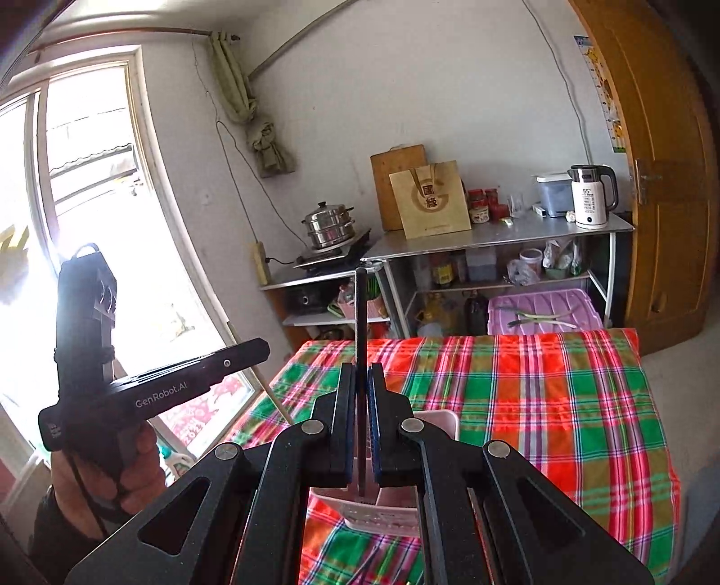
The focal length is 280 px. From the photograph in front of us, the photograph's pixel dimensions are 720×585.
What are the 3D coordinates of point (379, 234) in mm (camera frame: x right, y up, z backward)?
(127, 395, -1590)

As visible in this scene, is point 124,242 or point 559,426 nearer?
point 559,426

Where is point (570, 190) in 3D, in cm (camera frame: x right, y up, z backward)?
(91.9, 48.5, -86.3)

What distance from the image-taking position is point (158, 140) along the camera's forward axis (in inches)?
35.89

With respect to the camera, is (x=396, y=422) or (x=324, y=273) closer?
(x=396, y=422)

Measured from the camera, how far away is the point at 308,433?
0.077 m

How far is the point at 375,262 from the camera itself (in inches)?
47.70

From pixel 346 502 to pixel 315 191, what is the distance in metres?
1.672

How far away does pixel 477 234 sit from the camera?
1061mm

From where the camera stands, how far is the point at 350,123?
1.333 meters

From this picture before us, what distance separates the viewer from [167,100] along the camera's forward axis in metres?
0.883

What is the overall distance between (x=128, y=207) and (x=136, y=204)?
0.232ft

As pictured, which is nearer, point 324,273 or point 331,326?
point 324,273

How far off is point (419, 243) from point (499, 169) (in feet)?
2.006

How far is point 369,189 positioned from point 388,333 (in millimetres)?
835

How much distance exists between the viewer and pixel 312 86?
4.167 ft

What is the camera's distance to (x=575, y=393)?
1.039ft

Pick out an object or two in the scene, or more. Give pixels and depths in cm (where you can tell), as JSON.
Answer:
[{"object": "window", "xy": [150, 263]}, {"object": "dark slim utensil", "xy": [361, 360], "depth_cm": 11.6}]
